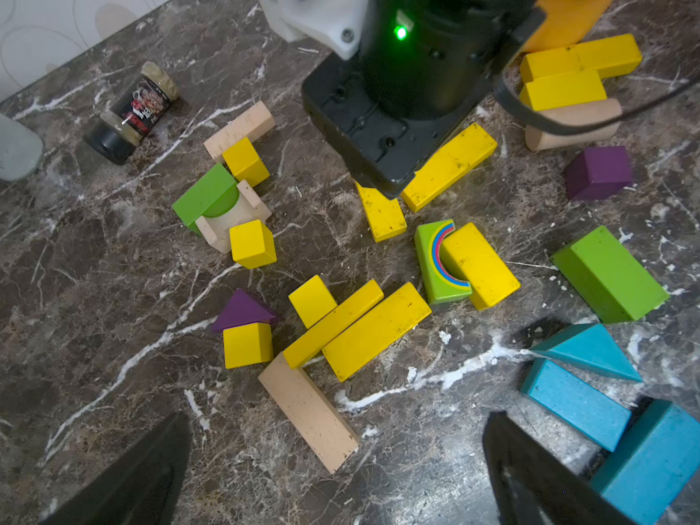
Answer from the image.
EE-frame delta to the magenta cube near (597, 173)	right 7.9 in, up 1.6 in, forward 6.6 in
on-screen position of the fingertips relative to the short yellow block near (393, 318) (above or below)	below
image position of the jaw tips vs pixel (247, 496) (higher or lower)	higher
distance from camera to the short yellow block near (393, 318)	9.3 in
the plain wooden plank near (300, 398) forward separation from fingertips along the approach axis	3.9 in
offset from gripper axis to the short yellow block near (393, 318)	right 1.8 in, down 2.3 in
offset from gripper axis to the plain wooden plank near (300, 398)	left 1.1 in, down 4.3 in
